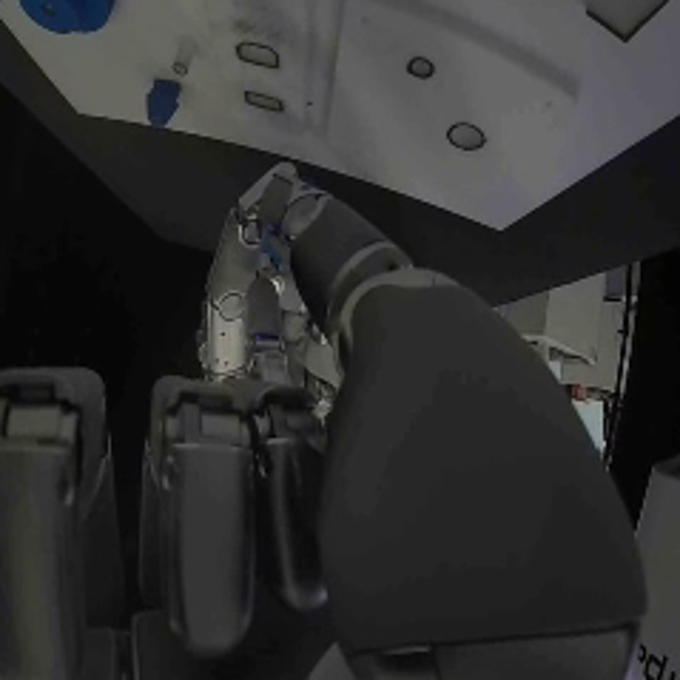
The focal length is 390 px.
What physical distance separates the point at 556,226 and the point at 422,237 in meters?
0.143

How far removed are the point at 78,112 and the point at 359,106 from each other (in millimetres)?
274

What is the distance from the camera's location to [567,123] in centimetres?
16.7

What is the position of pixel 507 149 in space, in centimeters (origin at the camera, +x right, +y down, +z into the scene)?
(9.9, -9.0, 20.2)

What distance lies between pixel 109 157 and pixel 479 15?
41.0 centimetres

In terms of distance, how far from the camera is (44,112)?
0.284 metres

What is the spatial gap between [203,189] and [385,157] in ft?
0.821

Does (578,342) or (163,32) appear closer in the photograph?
(163,32)

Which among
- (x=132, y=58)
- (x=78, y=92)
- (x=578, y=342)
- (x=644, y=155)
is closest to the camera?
(x=644, y=155)

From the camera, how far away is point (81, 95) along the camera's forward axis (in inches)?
9.73

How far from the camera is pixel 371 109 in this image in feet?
0.673

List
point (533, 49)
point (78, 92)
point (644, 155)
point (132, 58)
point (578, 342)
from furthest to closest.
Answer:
point (578, 342) → point (78, 92) → point (132, 58) → point (644, 155) → point (533, 49)

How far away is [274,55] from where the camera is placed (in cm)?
17.7

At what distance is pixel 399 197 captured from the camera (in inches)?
12.51

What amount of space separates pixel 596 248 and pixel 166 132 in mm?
384

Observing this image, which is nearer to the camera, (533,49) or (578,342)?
(533,49)

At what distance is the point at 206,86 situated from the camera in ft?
0.734

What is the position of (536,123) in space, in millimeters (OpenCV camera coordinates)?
(104, -91, 174)

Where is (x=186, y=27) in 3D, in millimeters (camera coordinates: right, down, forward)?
(-84, -139, 173)

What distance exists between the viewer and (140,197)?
0.485 m

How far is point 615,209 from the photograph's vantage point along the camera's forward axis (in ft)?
0.732

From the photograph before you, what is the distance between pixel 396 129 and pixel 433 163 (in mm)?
39

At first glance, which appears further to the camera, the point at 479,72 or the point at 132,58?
the point at 132,58
